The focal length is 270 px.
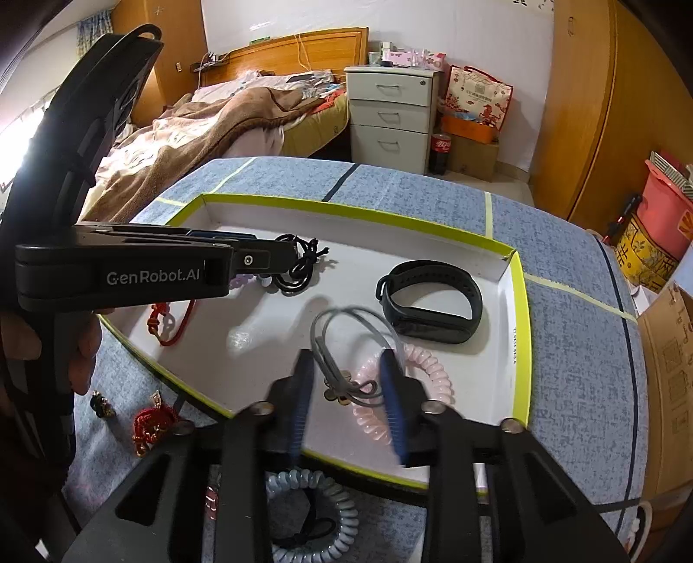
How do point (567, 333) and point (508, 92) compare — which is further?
point (508, 92)

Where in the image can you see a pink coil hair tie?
[436,372]

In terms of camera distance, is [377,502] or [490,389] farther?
[490,389]

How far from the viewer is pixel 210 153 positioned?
55.3 cm

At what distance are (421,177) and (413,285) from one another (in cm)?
15.8

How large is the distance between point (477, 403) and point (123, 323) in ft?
0.84

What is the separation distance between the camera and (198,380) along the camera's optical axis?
13.6 centimetres

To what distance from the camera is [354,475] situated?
0.10 meters

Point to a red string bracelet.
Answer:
(171, 323)

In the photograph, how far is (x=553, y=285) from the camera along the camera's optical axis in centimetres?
16.7

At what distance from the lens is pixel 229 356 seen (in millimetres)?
146

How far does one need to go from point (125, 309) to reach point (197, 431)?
165 millimetres

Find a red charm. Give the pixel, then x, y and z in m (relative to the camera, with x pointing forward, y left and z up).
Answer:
(150, 427), at (0.106, 0.110, -0.077)

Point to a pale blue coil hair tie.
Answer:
(316, 516)

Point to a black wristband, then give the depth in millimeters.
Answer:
[429,301], 164 millimeters

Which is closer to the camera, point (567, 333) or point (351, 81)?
point (567, 333)

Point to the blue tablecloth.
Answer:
[576,347]

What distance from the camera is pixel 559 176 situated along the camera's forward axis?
2.406ft

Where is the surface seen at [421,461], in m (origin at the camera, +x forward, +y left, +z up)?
(0.064, -0.022, -0.050)

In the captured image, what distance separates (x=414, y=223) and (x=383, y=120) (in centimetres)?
113.8

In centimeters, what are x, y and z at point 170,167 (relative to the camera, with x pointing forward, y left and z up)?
(52.5, 44.7, 31.7)

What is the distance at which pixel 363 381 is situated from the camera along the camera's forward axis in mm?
132

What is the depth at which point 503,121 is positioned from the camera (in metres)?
0.99
